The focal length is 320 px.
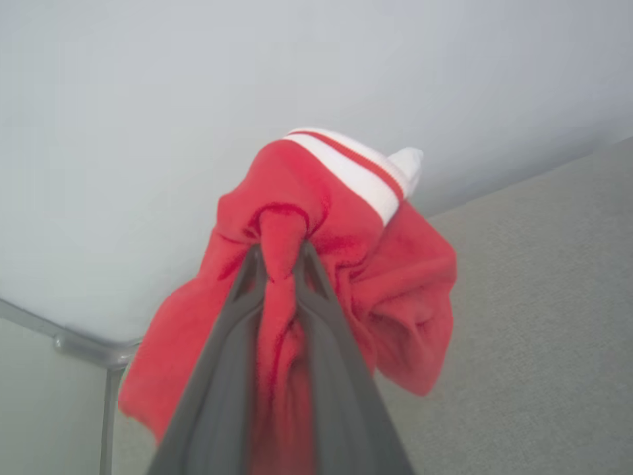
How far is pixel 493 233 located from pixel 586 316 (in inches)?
5.75

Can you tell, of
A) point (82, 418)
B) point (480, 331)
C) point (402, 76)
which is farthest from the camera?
point (82, 418)

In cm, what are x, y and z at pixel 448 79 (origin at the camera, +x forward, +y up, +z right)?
(46.9, 23.0, 19.2)

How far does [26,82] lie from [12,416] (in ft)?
1.735

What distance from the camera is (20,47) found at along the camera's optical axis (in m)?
0.323

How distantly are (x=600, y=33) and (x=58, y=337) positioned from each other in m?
1.081

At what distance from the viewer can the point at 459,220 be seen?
48.4 cm

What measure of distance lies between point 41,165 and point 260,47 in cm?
36.3

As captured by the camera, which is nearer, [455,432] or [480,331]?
[455,432]

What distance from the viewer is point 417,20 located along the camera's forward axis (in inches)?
15.62

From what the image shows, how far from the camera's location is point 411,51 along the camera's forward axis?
16.81 inches

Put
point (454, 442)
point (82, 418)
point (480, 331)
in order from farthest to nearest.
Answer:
point (82, 418), point (480, 331), point (454, 442)

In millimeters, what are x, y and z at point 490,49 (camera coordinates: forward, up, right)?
(445, 262, 241)

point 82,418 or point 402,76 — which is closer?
point 402,76

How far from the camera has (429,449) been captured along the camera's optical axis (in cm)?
32.5

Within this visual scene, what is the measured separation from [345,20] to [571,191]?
351 mm

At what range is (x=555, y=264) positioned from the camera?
0.425m

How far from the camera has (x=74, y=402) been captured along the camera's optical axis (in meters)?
0.616

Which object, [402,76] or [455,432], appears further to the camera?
[402,76]

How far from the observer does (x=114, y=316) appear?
68.1 cm

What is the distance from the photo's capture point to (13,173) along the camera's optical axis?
43.1 cm

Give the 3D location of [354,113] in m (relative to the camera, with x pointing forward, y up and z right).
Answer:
(0.482, 0.186, 0.056)

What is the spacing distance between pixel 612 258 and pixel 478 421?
0.277 meters
